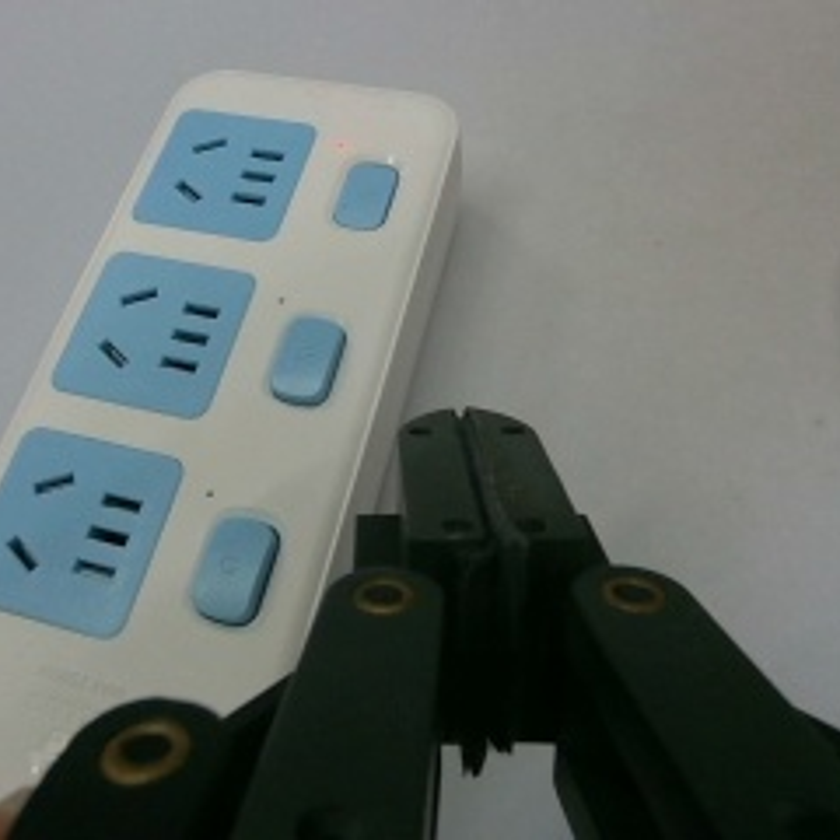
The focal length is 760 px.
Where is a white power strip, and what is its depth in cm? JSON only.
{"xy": [148, 551], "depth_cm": 13.5}
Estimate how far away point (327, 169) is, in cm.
16.8
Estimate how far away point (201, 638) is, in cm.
12.8
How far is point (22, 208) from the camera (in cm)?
21.0
